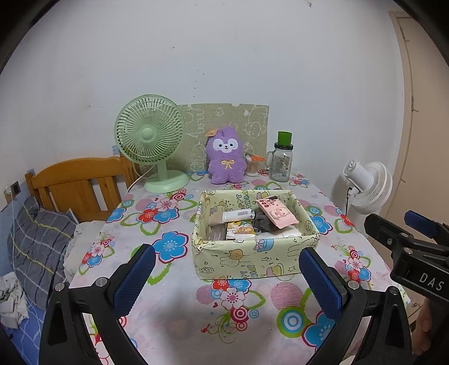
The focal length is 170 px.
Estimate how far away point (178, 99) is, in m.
0.574
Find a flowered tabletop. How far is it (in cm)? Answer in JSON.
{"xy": [173, 305], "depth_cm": 22.6}
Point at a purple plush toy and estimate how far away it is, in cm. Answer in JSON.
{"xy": [225, 156], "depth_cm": 58.8}
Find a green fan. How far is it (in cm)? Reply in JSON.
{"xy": [151, 141], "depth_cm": 42.8}
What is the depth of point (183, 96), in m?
0.571
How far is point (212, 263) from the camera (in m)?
0.241
